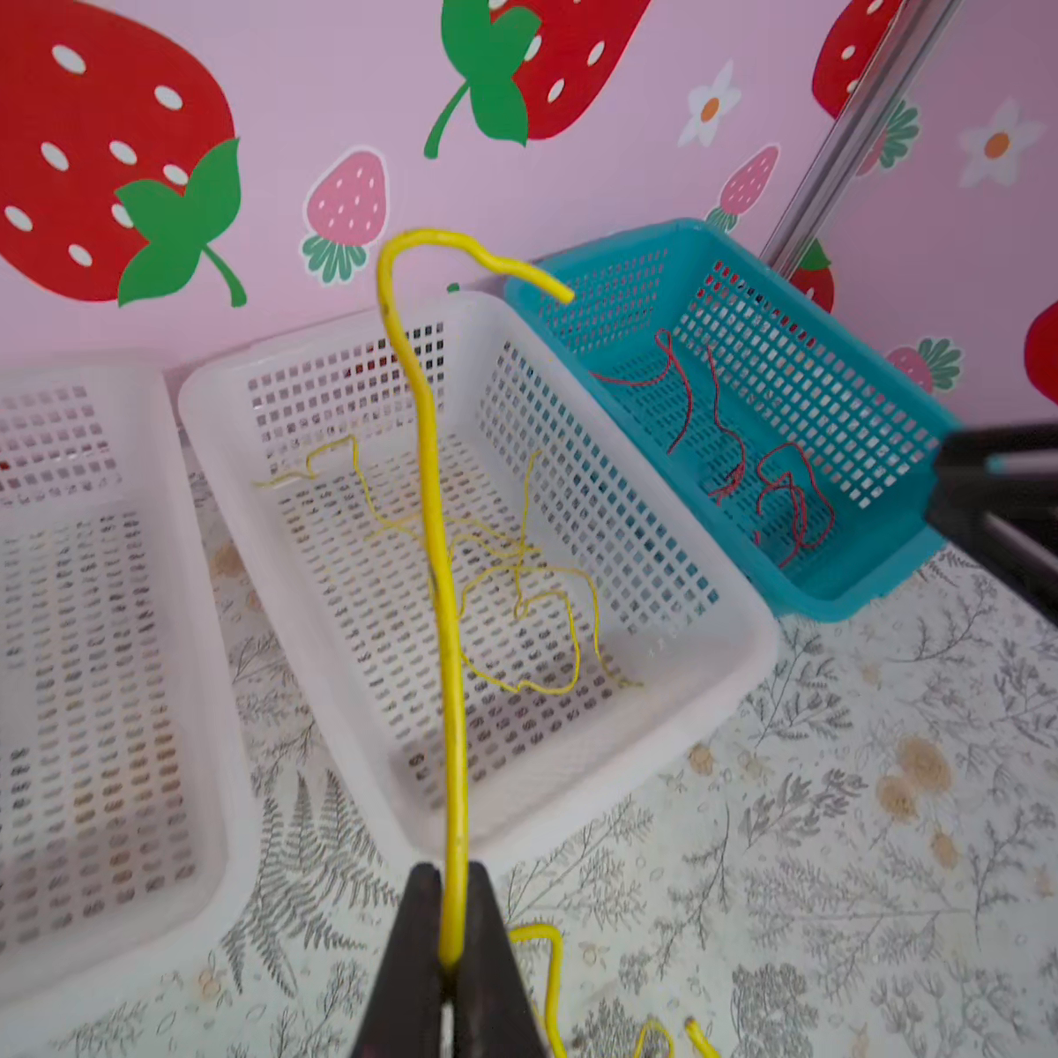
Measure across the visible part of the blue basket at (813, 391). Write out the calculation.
Real span ≈ 35.9 cm
Edges: (621, 234), (913, 570)
Span in pixels = √((913 - 621)² + (570 - 234)²) = 445 px
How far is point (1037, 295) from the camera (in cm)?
53.5
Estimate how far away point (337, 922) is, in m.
0.34
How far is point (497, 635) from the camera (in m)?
0.44
